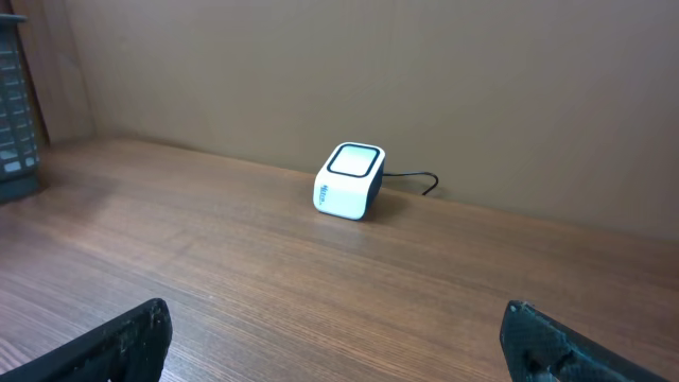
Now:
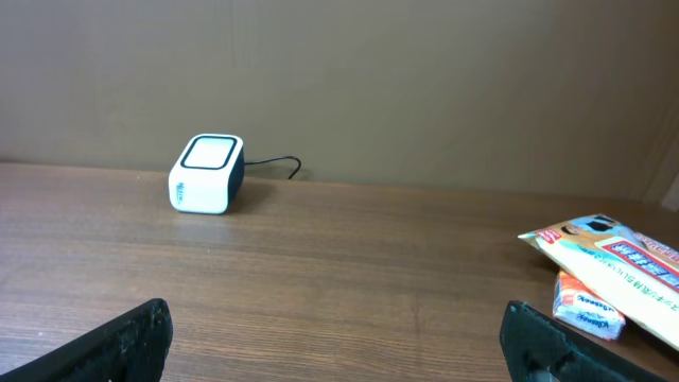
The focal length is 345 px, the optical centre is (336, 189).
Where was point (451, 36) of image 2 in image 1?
[646, 54]
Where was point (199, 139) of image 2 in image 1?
[345, 147]
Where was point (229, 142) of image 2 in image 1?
[372, 153]
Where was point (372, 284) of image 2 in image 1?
hidden
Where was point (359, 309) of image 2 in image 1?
[497, 348]
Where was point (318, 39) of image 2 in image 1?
[477, 56]
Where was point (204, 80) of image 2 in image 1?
[355, 92]
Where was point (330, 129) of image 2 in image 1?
[475, 150]
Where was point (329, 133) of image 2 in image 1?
[473, 153]
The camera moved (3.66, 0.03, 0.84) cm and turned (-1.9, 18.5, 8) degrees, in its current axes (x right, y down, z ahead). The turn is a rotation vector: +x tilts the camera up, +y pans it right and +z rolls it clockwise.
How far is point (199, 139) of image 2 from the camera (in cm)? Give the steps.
Match in image 1: (345, 147)
Lens distortion: small
Without the rotation = (345, 147) rotated by (1.9, -18.5, -8) degrees = (223, 140)
Disparity in x = 223 - 199 = 24 px
Pixels from centre = 223 - 336 = -113 px
Depth = (focal length * move right - pixels from centre * move ahead) / disparity = (345 * 3.66 - (-113) * 0.84) / 24 = (1262.7 - (-94.92)) / 24 = 1357.62 / 24 = 56.6 cm
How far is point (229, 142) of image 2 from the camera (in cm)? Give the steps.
Match in image 1: (372, 153)
Lens distortion: small
Without the rotation = (372, 153) rotated by (1.9, -18.5, -8) degrees = (253, 144)
Disparity in x = 253 - 229 = 24 px
Pixels from centre = 253 - 336 = -83 px
Depth = (focal length * move right - pixels from centre * move ahead) / disparity = (345 * 3.66 - (-83) * 0.84) / 24 = (1262.7 - (-69.72)) / 24 = 1332.42 / 24 = 55.5 cm
